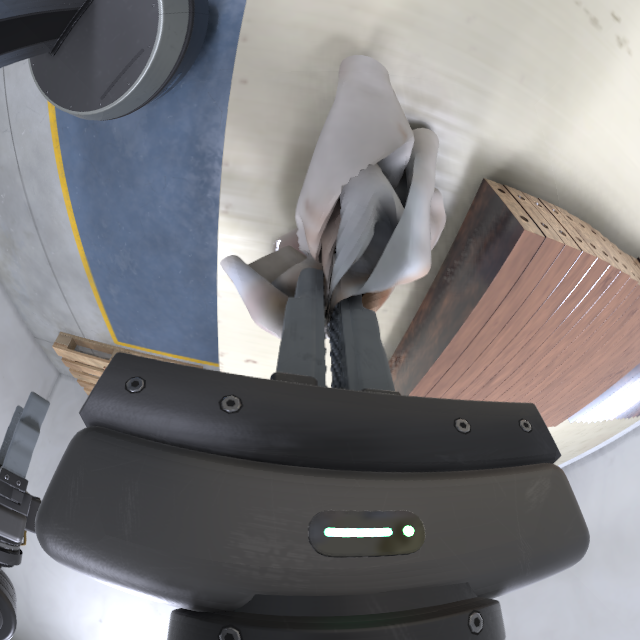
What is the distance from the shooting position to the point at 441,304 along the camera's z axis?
21.8cm

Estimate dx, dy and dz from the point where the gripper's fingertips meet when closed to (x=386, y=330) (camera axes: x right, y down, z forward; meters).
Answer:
(0.058, 0.025, 0.134)

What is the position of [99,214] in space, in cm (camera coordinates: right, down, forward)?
(-97.2, -46.5, 111.0)

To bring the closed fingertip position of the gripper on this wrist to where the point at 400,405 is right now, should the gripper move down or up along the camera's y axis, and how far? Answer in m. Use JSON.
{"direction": "down", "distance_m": 0.034}

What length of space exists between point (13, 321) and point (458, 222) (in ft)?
9.342

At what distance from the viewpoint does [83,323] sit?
5.647 feet

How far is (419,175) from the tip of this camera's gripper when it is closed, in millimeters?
69

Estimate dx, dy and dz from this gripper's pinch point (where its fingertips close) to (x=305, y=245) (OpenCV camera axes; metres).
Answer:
(-0.009, -0.019, -0.010)

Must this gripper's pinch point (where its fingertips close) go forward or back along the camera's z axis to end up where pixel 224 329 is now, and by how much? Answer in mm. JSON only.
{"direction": "forward", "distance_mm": 144}

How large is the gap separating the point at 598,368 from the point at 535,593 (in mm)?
1383

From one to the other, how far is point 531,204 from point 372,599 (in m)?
0.208

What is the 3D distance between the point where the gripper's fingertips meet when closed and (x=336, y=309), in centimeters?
2.4

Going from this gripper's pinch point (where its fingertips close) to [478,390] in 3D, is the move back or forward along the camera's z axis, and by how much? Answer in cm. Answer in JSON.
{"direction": "forward", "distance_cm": 9.7}

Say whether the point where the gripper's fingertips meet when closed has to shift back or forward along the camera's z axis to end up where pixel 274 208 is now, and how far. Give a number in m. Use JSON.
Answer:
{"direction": "forward", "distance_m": 0.045}

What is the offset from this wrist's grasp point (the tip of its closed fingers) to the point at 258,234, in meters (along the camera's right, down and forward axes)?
(-0.046, -0.045, 0.061)

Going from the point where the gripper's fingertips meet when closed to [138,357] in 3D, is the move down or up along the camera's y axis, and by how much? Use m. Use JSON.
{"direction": "down", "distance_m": 0.023}

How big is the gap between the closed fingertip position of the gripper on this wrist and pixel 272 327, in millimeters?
32

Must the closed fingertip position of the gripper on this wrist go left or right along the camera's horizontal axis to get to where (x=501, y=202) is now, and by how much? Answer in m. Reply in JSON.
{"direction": "right", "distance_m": 0.098}

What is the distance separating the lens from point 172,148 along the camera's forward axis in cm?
91.9

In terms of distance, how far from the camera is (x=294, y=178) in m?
0.180
